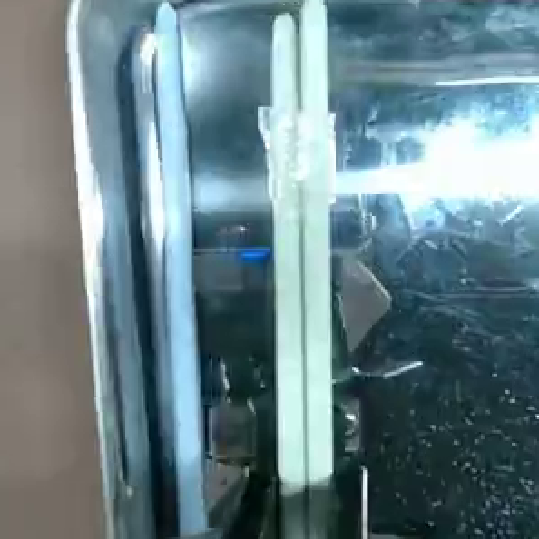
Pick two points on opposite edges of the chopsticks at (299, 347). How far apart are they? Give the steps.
Real size ≈ 1.3 cm
Edges: (274, 347), (333, 347)
Size in the image = 333 - 274 = 59 px
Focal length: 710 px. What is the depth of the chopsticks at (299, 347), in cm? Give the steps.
Depth = focal length * real size / size in the image = 710 * 1.3 / 59 = 15.6 cm
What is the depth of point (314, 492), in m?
0.156
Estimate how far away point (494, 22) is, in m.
0.177
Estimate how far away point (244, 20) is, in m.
0.172
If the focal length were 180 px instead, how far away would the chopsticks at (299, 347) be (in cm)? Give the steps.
Depth = focal length * real size / size in the image = 180 * 1.3 / 59 = 4.0 cm
